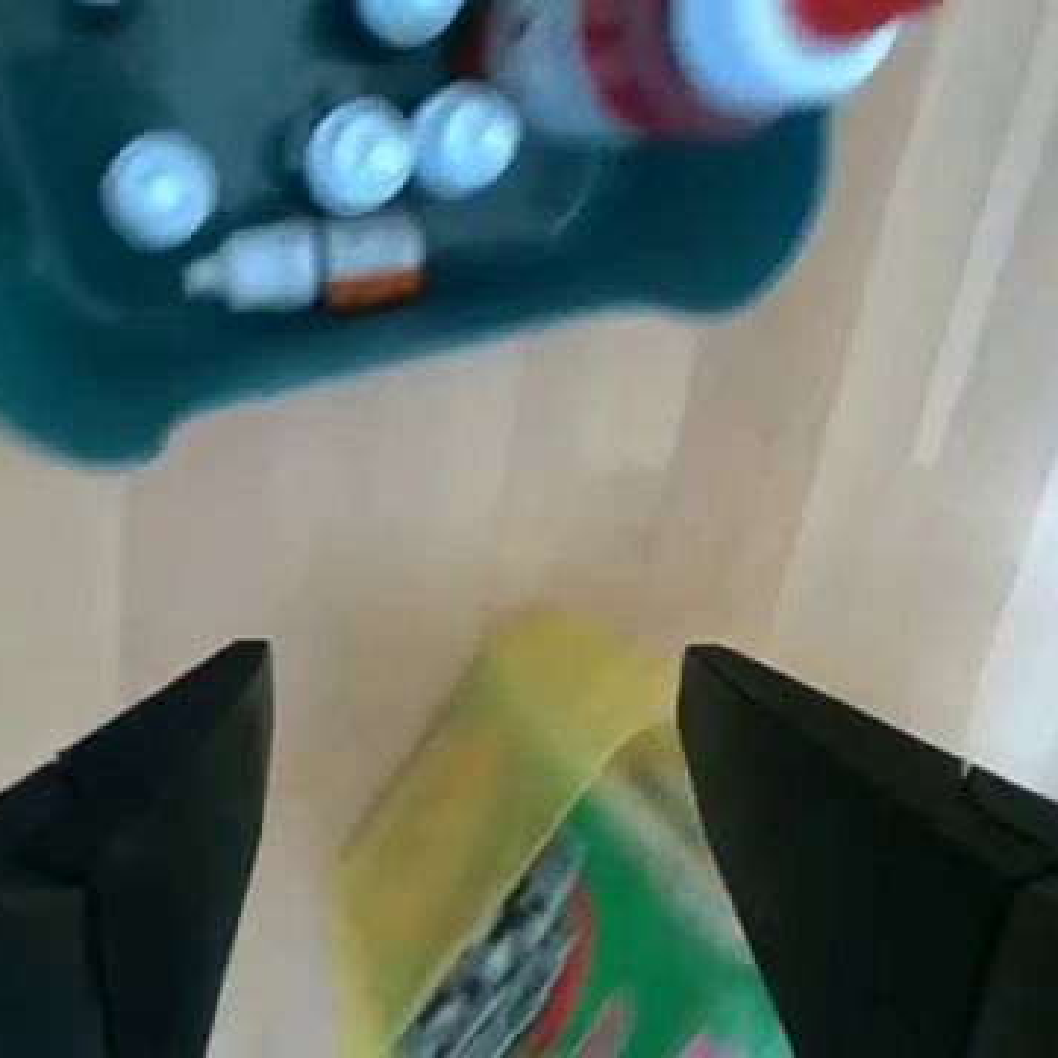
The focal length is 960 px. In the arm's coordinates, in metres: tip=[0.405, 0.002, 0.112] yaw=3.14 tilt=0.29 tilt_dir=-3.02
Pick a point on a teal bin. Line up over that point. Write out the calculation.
Teal bin: at (1, 89)
Going straight down, the gripper lands at: (289, 439)
Error right in the image ≈ -0.054 m
Error up in the image ≈ 0.073 m
Image right, in the arm's axes = (cos(yaw), sin(yaw)) = (cos(3.14), sin(3.14)) = (-1.000, 0.002)
Image up, in the arm's axes = (-sin(yaw), cos(yaw)) = (-0.002, -1.000)
Move = error right × image right + error up × image up = -0.054 × (-1.000, 0.002) + 0.073 × (-0.002, -1.000) = (0.054, -0.073) m
Target = tip + move = (0.405, 0.002) + (0.054, -0.073) = (0.459, -0.071) m
Length of the move = √(0.054² + (-0.073)²) = 0.091 m
Lined up before the move (within 0.02 m)? 0.091 ≥ 0.02, so no
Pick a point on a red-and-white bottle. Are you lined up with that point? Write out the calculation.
Red-and-white bottle: at (621, 72)
Going straight down, the gripper lands at: (289, 439)
Error right in the image ≈ 0.041 m
Error up in the image ≈ 0.071 m
Image right, in the arm's axes = (cos(yaw), sin(yaw)) = (cos(3.14), sin(3.14)) = (-1.000, 0.002)
Image up, in the arm's axes = (-sin(yaw), cos(yaw)) = (-0.002, -1.000)
Move = error right × image right + error up × image up = 0.041 × (-1.000, 0.002) + 0.071 × (-0.002, -1.000) = (-0.041, -0.071) m
Target = tip + move = (0.405, 0.002) + (-0.041, -0.071) = (0.364, -0.069) m
Length of the move = √((-0.041)² + (-0.071)²) = 0.082 m
Lined up (within 0.02 m)? 0.082 ≥ 0.02, so no
